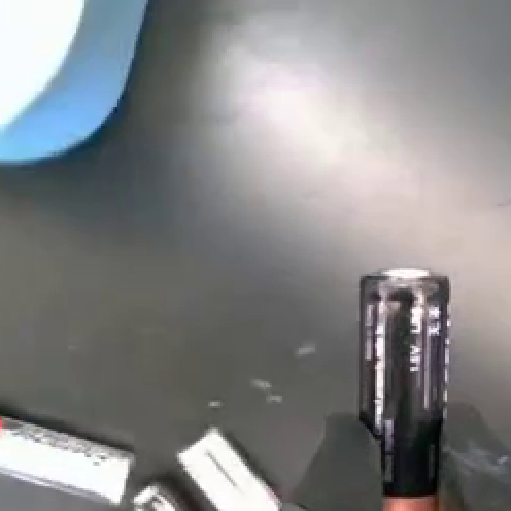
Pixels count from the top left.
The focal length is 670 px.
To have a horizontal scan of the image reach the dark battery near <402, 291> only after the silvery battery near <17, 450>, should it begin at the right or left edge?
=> left
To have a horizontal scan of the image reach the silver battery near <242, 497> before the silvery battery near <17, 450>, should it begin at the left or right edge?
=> right
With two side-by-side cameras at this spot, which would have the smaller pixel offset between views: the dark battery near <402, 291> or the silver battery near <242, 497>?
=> the silver battery
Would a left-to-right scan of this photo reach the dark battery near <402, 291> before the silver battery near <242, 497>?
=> no
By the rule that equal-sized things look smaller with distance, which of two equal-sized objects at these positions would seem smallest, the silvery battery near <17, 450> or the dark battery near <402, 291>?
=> the silvery battery
